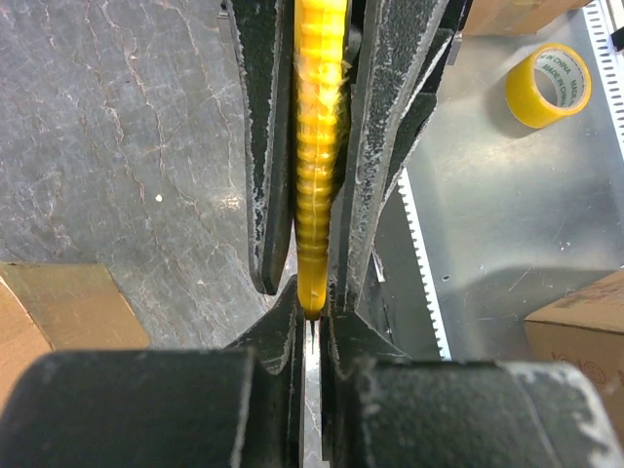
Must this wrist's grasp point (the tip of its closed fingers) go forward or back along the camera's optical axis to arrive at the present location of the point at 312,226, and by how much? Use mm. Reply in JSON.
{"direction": "back", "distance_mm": 55}

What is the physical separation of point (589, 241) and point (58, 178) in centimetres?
64.5

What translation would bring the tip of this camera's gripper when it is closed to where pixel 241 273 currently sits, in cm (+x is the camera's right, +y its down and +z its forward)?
(-8.0, 2.2, 26.1)

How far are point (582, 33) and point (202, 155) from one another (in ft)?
1.858

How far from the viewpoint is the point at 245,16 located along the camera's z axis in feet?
0.249

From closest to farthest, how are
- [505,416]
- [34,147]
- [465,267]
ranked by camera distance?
1. [505,416]
2. [34,147]
3. [465,267]

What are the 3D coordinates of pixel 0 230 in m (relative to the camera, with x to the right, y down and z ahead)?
(-0.306, -0.005, 0.365)

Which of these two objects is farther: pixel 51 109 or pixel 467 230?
pixel 467 230

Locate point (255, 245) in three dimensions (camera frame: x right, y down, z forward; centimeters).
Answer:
(-1.4, 0.2, 8.8)

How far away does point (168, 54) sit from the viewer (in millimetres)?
420

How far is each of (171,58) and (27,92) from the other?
0.146 m

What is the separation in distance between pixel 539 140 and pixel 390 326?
0.327m

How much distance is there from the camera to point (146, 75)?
0.412 metres

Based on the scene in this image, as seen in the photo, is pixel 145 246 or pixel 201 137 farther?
pixel 201 137

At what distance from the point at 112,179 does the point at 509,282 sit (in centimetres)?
47.6

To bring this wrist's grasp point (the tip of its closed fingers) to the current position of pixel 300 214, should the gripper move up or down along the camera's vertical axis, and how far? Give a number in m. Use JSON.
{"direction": "up", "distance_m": 0.024}

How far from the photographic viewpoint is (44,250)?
1.219 ft

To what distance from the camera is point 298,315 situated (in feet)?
0.345

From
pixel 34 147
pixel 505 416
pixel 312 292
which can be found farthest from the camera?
pixel 34 147

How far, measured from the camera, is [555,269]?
0.496 meters

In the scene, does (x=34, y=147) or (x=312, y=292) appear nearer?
(x=312, y=292)

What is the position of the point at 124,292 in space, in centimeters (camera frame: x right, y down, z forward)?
(-19.5, 5.8, 38.3)

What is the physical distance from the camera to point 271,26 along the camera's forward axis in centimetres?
7.6

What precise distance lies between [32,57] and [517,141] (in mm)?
573

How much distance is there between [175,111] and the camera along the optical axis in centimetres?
41.5

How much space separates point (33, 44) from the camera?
1.282 feet

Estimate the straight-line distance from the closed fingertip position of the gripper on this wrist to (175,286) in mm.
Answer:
287
